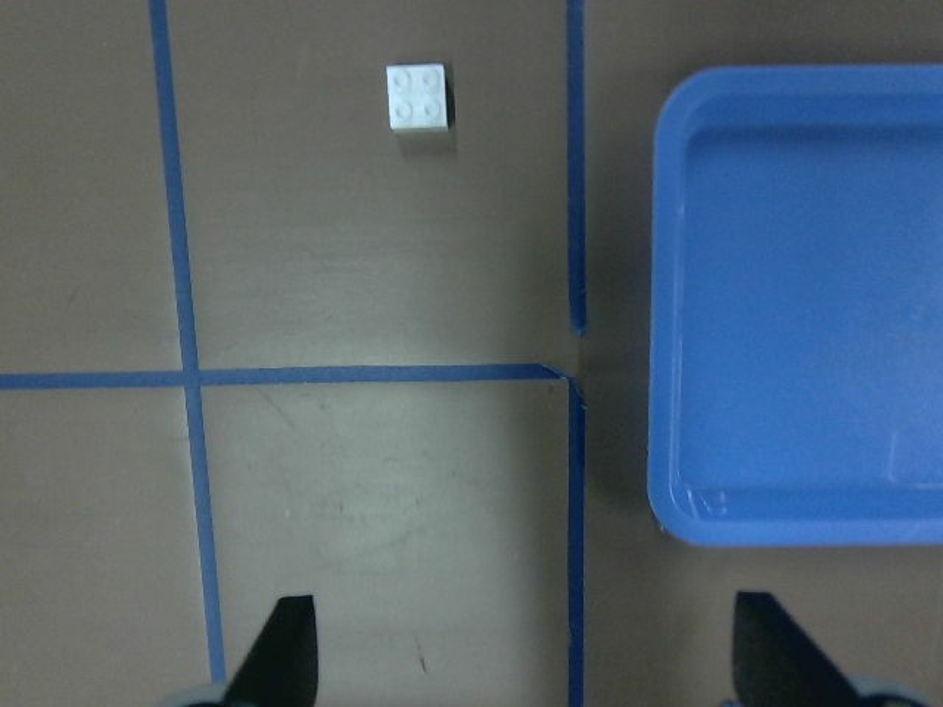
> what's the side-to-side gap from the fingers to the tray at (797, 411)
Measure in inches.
7.1 in to the right
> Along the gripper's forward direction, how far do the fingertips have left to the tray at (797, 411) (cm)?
24.9 cm
